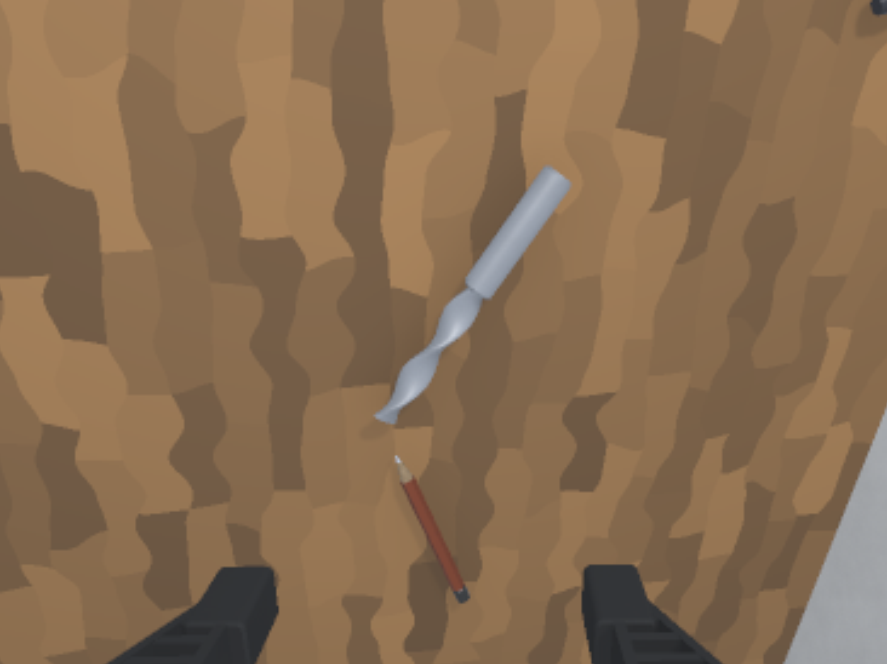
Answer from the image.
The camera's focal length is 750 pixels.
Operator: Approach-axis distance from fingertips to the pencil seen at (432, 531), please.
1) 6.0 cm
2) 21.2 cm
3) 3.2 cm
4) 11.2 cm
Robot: 2
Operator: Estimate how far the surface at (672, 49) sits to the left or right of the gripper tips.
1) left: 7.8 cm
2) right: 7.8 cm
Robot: 2
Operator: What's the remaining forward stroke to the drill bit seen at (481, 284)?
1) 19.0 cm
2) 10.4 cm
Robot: 1
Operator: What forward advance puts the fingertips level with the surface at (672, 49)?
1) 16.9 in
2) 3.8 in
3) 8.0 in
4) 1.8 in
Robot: 3
